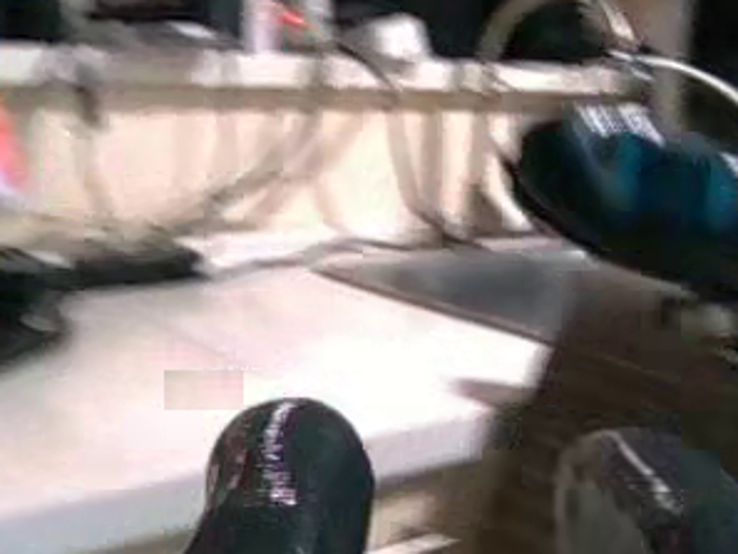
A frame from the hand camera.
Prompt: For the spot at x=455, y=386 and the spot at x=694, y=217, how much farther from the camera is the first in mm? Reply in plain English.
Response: Around 495 mm deeper.

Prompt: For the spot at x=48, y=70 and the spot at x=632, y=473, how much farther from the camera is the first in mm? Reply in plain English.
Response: Around 894 mm deeper.

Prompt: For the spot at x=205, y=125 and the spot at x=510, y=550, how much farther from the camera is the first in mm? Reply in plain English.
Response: Around 469 mm deeper.

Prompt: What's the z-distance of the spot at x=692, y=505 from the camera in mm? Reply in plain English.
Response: 80 mm.

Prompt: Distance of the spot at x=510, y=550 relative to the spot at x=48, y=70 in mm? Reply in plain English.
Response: Roughly 643 mm.

